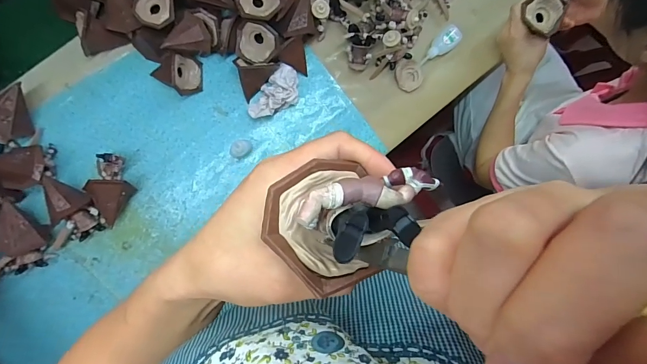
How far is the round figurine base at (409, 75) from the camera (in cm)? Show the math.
Edge pixels: (409, 59), (409, 92)
Physical span: about 5.6 cm
Span in the image = 92 - 59 = 33 px
Focal length: about 360 px
Distance from the camera = focal length * physical span / span in the image = 360 * 5.6 / 33 = 61.1 cm
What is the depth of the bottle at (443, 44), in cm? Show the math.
Edge pixels: (458, 27), (420, 65)
Physical span: about 9.0 cm
Span in the image = sqrt((458 - 420)^2 + (65 - 27)^2) = 54 px
Distance from the camera = focal length * physical span / span in the image = 360 * 9.0 / 54 = 60.0 cm
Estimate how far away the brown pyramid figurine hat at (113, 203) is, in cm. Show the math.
Edge pixels: (133, 185), (106, 225)
Physical span: about 7.1 cm
Span in the image = sqrt((133 - 106)^2 + (225 - 185)^2) = 48 px
Distance from the camera = focal length * physical span / span in the image = 360 * 7.1 / 48 = 53.2 cm
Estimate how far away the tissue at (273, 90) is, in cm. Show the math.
Edge pixels: (294, 69), (253, 118)
Physical span: about 10.2 cm
Span in the image = sqrt((294 - 253)^2 + (118 - 69)^2) = 64 px
Distance from the camera = focal length * physical span / span in the image = 360 * 10.2 / 64 = 57.4 cm
